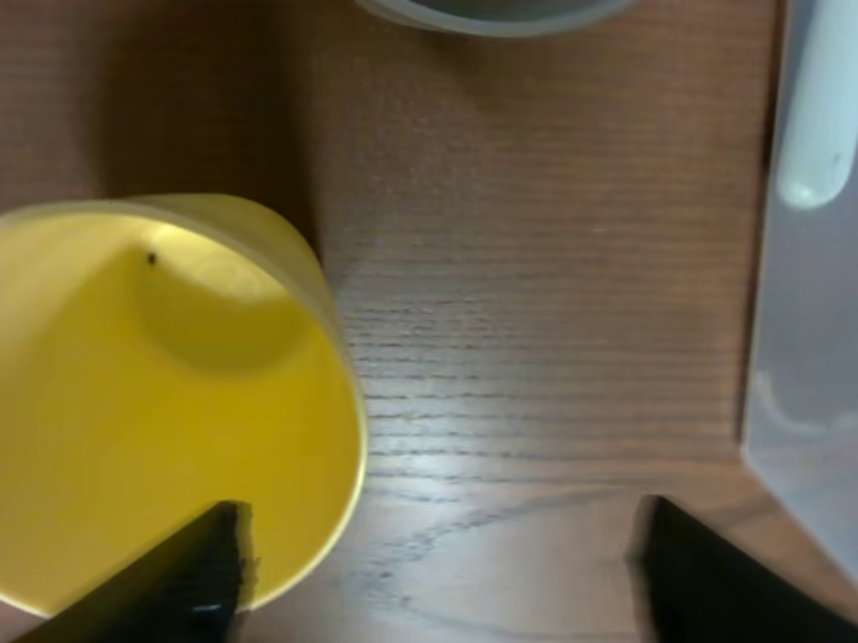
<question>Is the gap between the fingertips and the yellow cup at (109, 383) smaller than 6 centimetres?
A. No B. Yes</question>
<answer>A. No</answer>
